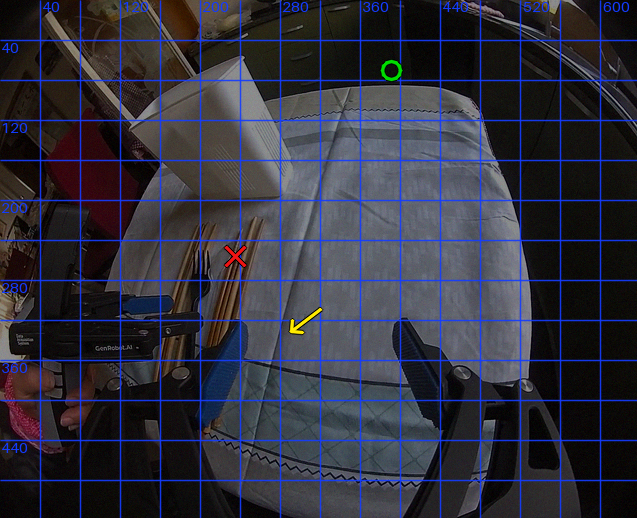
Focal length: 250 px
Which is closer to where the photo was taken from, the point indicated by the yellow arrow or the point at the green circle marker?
The point indicated by the yellow arrow

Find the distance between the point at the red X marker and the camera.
Roughly 25.7 centimeters

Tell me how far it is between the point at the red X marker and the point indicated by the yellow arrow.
Roughly 10.6 centimeters

